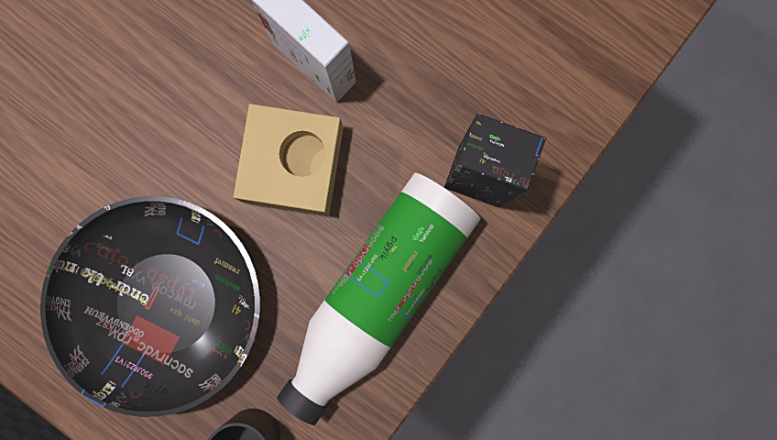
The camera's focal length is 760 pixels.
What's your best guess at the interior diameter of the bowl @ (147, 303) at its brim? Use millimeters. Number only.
131
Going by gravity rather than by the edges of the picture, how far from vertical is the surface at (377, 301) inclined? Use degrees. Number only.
85
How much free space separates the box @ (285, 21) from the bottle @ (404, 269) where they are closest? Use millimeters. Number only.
74
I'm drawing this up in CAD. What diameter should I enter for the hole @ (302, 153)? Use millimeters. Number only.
30
